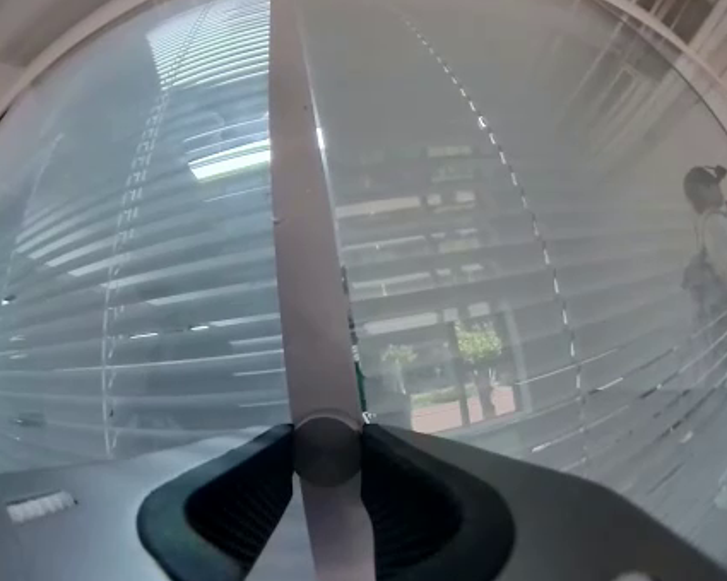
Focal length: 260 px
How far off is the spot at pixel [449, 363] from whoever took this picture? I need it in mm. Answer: 152
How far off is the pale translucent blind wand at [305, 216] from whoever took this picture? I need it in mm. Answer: 118
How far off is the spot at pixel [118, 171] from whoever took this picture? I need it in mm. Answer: 182
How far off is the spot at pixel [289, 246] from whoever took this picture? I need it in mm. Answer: 114
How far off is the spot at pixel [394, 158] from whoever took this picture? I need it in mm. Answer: 190
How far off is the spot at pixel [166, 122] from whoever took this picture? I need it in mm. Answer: 202
